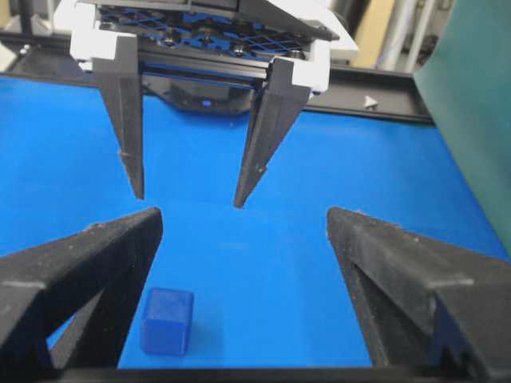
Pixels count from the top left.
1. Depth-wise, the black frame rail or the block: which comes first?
the block
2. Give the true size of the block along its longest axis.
2.2 inches
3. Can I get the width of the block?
1.4 inches
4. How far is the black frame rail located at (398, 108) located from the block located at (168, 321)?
23.7 inches
